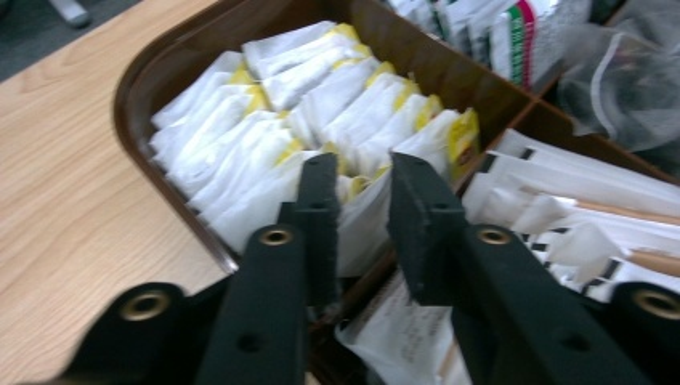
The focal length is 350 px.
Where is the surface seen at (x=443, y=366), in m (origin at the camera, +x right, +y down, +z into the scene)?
(0.029, 0.049, 0.097)

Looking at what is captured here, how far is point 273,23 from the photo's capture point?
0.581 feet

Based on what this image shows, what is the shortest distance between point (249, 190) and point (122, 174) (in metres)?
0.096

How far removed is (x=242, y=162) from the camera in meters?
0.146

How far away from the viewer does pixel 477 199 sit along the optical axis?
14.1 cm

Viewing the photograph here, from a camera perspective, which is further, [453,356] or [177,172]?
[177,172]

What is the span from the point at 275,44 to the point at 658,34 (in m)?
0.162

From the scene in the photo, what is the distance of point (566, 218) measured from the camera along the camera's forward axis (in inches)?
4.55

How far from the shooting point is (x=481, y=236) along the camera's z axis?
76mm

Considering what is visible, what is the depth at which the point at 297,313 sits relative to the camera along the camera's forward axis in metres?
0.057

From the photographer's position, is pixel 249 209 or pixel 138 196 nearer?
pixel 249 209

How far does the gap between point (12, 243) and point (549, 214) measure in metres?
0.244

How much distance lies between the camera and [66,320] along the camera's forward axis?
15.6cm

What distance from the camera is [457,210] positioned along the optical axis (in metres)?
0.081

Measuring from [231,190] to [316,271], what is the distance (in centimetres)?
7.0

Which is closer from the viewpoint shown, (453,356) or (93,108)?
(453,356)

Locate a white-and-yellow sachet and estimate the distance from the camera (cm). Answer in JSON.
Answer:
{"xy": [364, 218], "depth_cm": 11.8}

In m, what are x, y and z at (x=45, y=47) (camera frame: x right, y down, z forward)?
(-1.081, -0.534, 1.269)
